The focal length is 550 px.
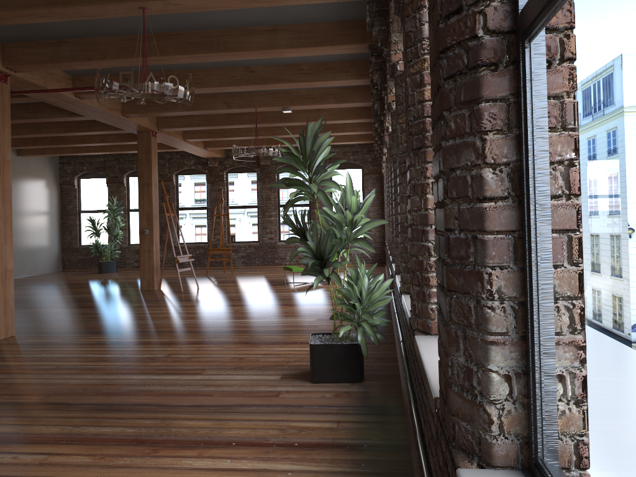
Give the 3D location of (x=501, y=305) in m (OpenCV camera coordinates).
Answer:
(0.42, 0.21, 1.27)

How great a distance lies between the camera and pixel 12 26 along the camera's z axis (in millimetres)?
5763

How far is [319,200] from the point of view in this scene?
1516cm

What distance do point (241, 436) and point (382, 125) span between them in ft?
20.6

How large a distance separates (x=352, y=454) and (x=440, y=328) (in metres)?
1.72

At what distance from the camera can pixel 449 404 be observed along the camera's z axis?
1409 mm

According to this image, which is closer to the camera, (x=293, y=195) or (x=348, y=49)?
(x=293, y=195)

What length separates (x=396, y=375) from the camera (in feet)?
14.6

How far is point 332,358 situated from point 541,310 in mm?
3264

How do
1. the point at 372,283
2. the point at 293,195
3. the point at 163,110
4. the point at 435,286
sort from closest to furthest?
the point at 435,286
the point at 293,195
the point at 372,283
the point at 163,110

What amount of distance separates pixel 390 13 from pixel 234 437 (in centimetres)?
309

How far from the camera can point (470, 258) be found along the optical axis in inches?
52.2

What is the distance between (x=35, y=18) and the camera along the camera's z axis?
15.9 ft

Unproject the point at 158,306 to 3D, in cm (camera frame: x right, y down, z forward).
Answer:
(-249, 145, 855)

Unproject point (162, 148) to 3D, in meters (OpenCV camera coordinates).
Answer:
(-3.87, -1.61, 13.68)

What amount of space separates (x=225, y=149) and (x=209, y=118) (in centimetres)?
492

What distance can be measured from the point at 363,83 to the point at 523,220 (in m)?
6.52

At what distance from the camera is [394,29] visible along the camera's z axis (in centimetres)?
420

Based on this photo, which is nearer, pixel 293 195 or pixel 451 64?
pixel 451 64

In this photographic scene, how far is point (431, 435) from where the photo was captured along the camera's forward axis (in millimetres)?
1980

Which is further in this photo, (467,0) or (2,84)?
(2,84)

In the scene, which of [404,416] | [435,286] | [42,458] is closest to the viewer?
[435,286]

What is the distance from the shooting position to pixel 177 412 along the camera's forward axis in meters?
3.71
